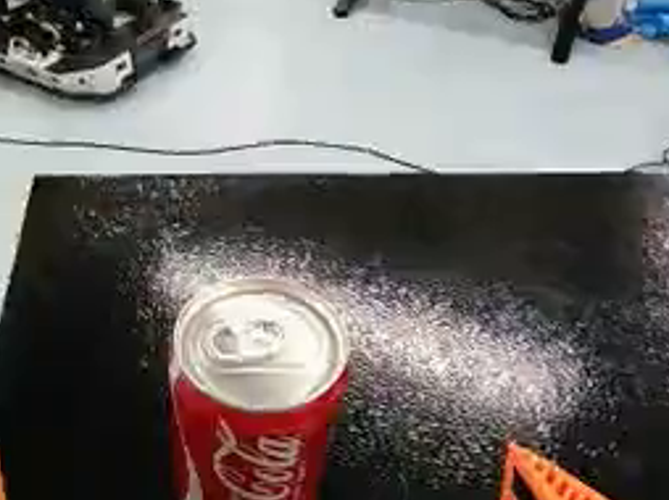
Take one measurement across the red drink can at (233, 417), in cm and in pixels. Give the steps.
True size: about 5.3 cm
Edge pixels: (175, 417), (335, 417)
Size in the image = 335 - 175 = 160 px
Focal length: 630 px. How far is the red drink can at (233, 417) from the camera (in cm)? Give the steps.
Distance = focal length * true size / size in the image = 630 * 5.3 / 160 = 20.9 cm
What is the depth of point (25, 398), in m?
0.30
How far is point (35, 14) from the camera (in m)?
2.06
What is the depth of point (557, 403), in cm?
31.7
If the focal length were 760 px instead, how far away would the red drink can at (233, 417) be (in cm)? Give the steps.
Distance = focal length * true size / size in the image = 760 * 5.3 / 160 = 25.2 cm
